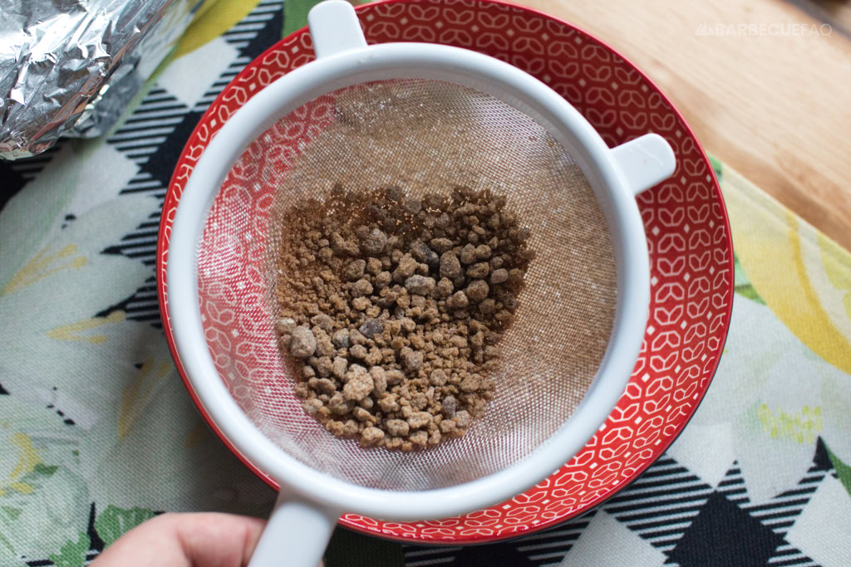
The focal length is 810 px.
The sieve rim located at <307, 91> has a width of 17 cm.
